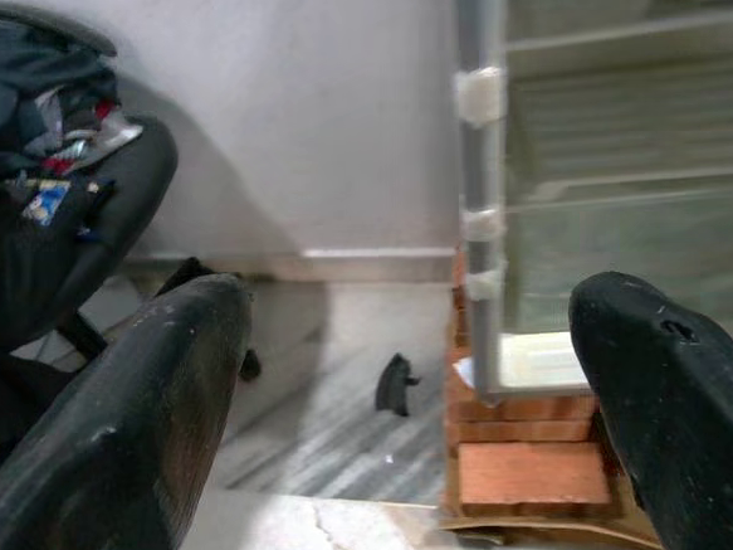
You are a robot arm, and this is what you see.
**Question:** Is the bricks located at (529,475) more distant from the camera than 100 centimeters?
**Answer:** No.

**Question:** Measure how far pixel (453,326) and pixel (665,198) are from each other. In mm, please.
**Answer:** Around 474 millimeters, point to point.

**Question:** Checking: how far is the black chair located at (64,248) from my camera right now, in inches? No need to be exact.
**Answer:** I'd estimate 25 inches.

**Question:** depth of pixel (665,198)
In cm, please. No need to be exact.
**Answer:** I'd say 53 centimeters.

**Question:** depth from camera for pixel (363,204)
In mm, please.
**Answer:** Around 1022 millimeters.

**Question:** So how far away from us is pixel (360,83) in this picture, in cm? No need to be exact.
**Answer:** It's about 86 centimeters away.

